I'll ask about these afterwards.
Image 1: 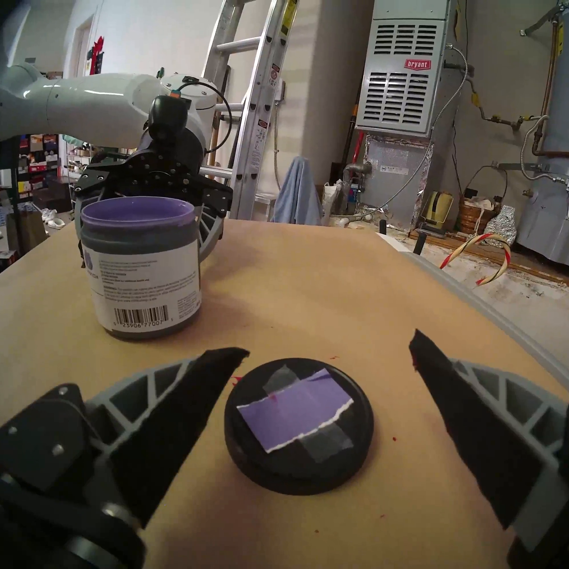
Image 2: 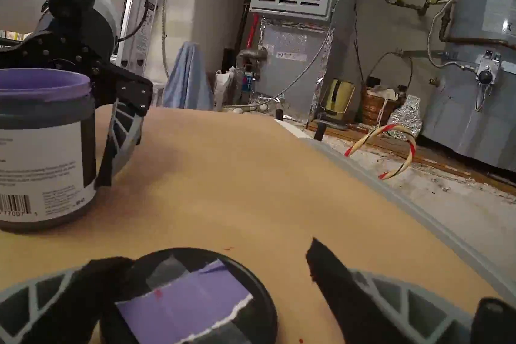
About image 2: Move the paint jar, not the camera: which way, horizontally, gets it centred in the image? right
